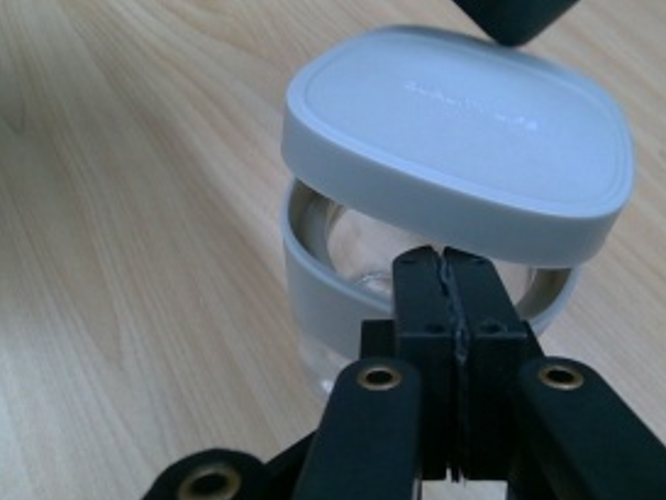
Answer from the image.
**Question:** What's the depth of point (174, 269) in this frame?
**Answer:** approx. 242 millimeters

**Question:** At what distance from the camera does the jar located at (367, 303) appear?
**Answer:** approx. 118 millimeters

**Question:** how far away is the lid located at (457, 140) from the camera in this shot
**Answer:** approx. 101 millimeters

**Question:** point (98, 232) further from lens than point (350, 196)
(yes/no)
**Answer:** yes

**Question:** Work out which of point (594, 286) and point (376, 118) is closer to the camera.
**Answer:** point (376, 118)

